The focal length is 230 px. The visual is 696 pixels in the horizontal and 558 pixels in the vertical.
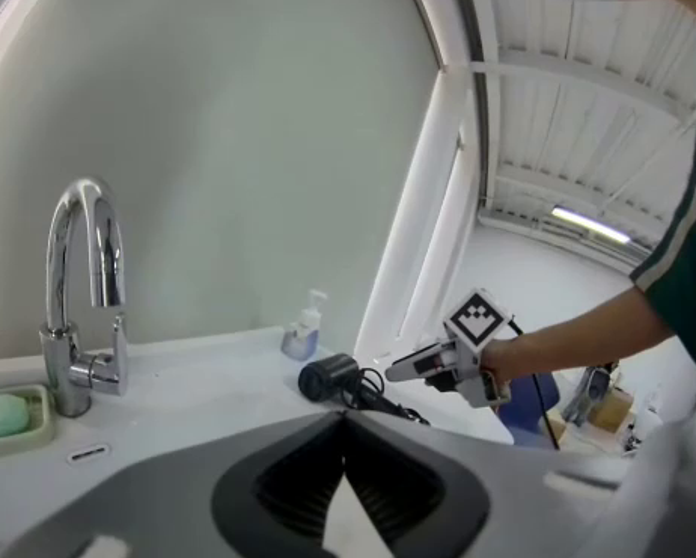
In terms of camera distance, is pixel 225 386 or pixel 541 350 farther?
pixel 225 386

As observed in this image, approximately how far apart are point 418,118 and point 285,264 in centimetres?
123.1

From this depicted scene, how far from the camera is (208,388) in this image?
290mm

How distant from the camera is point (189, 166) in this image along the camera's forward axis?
14.72 inches

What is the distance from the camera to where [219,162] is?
42.6 centimetres

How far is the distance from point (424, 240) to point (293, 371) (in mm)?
1114

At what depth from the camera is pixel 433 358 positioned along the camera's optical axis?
0.979 feet

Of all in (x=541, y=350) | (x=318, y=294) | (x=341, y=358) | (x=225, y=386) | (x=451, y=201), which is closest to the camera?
(x=541, y=350)

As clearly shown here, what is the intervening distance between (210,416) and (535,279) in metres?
4.65

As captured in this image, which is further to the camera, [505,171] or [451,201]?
[505,171]

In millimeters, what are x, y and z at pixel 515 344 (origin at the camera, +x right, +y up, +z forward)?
(218, -79, 250)

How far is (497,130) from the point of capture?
1787 mm

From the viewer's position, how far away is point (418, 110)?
3.912 feet

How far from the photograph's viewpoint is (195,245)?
430 mm

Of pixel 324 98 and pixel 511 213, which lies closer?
pixel 324 98

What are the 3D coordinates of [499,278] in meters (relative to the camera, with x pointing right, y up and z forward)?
(2.656, 0.061, 3.632)

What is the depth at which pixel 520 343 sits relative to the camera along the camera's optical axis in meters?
0.25

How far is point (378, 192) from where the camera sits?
107.2 centimetres

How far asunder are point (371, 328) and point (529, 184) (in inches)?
110.64

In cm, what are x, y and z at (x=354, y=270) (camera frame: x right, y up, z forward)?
(3.3, 4.1, 109.1)

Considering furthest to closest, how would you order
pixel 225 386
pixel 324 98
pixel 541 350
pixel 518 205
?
pixel 518 205 > pixel 324 98 > pixel 225 386 > pixel 541 350

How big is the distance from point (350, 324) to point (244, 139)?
1.00m

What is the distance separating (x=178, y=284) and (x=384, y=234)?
1.06 meters
